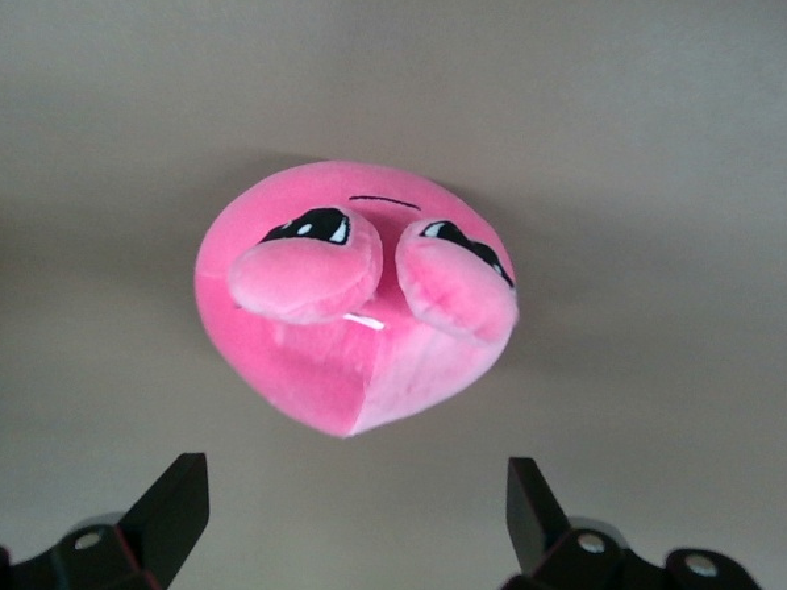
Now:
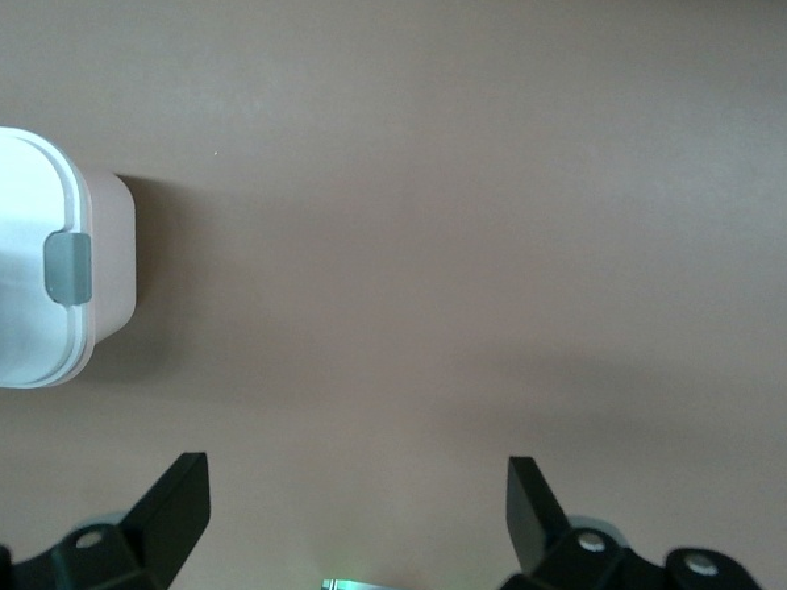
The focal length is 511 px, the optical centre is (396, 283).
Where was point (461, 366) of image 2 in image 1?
[400, 454]
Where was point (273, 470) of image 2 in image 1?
hidden
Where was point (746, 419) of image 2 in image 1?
[783, 517]
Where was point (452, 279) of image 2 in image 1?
hidden
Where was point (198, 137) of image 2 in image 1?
out of view
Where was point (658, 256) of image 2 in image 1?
[709, 311]
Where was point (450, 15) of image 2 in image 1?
out of view
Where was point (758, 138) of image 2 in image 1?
out of view
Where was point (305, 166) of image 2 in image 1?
[135, 150]
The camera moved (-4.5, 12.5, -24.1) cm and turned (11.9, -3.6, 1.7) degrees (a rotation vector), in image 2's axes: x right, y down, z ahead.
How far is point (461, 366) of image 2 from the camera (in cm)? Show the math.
Same point in image 1: (400, 454)
Lens distortion: small
With the camera's turn undone = (400, 454) rotated by (-11.9, 3.6, -1.7) degrees = (442, 583)
Parallax in y = 583 - 366 = 217 px
Pixels from centre = 583 - 283 = 300 px
Depth = (focal length * move down - pixels from centre * move ahead) / parallax = (511 * 12.5 - 300 * (-24.1)) / 217 = (6387.5 - (-7230)) / 217 = 13617.5 / 217 = 62.8 cm
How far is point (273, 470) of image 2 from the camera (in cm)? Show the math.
Same point in image 1: hidden, so can't triangulate
Depth ~ 65.5 cm
